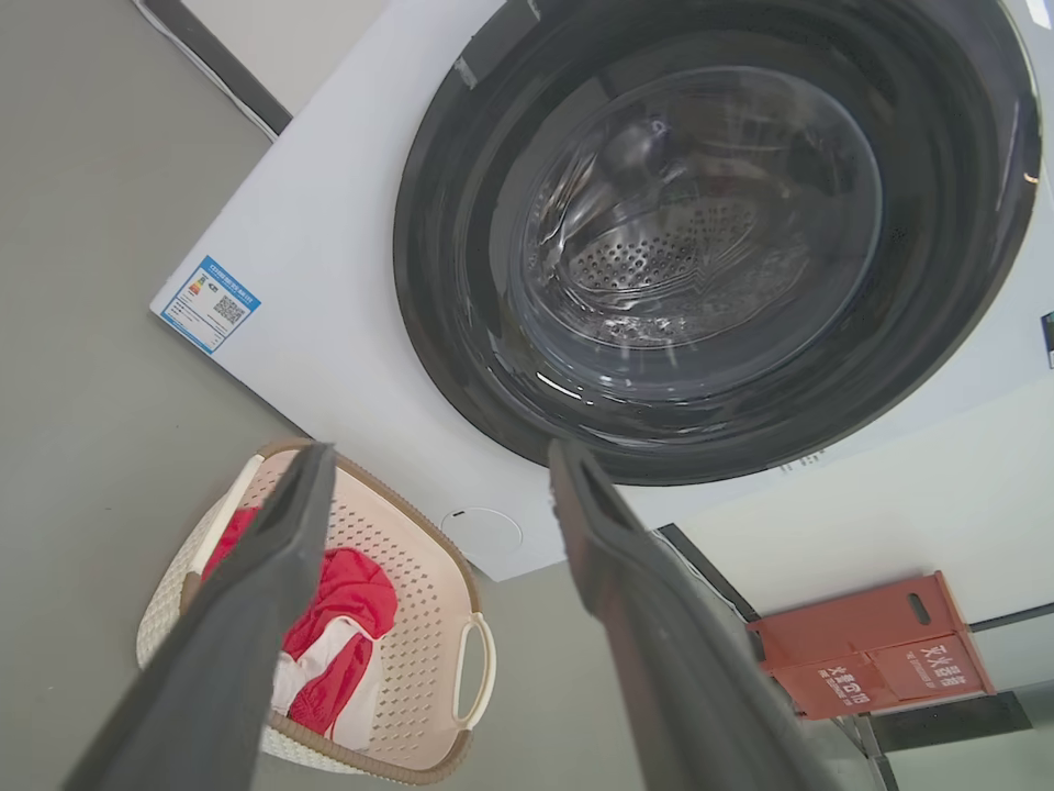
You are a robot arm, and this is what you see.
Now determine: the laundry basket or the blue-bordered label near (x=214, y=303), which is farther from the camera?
The blue-bordered label is deeper.
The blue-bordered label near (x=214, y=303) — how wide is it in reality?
About 0.078 meters across.
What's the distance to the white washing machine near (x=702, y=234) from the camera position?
The camera is 0.511 meters from the white washing machine near (x=702, y=234).
